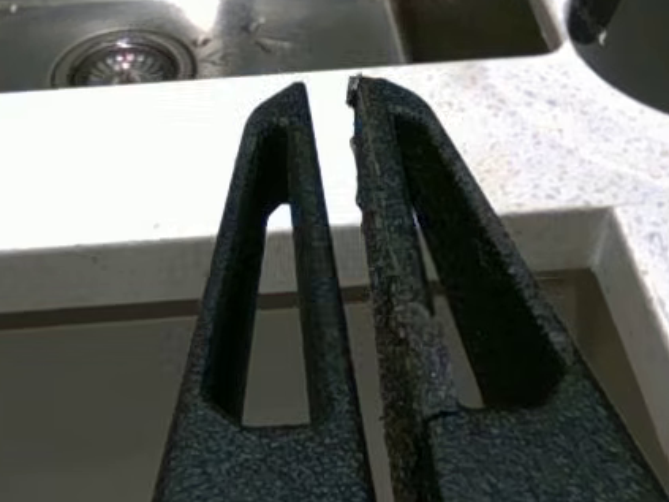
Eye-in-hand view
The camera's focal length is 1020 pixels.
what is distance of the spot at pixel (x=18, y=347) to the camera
About 46.8 centimetres.
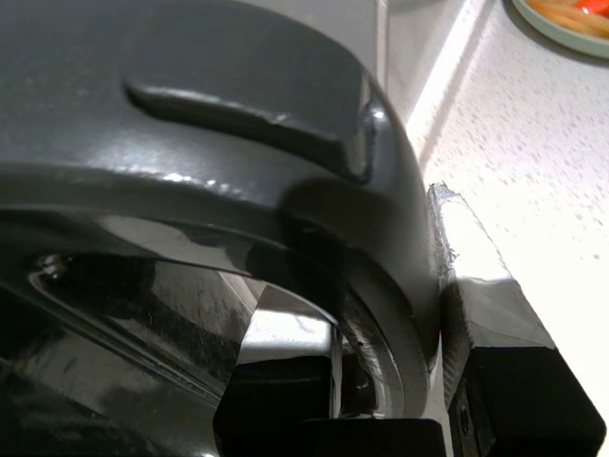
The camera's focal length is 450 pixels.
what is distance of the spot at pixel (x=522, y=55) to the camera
About 35.6 centimetres.
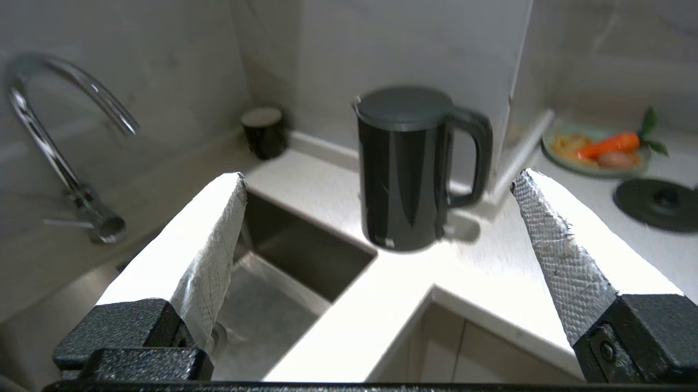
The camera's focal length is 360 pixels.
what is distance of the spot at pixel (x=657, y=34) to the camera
About 64.6 centimetres.
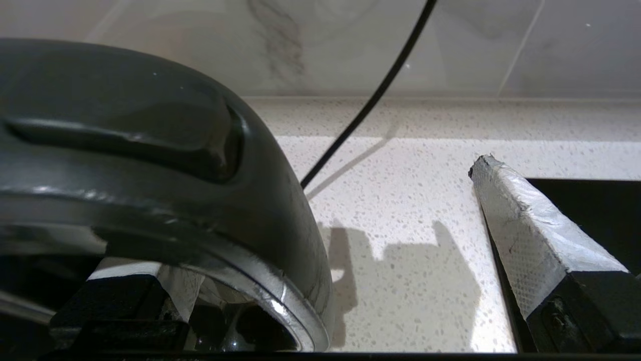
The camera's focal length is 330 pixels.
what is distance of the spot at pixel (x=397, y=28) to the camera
About 24.7 centimetres.
